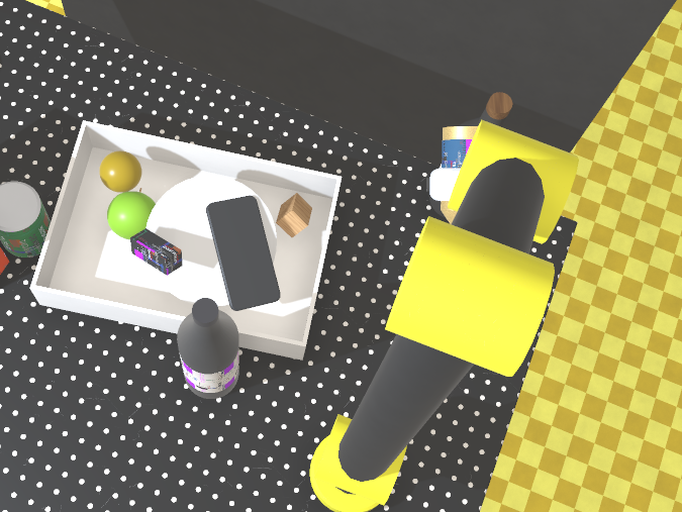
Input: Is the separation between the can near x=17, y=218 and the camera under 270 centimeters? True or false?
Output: true
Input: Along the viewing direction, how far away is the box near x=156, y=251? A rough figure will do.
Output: 139 centimeters
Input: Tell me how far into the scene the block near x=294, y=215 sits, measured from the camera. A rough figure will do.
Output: 146 centimeters
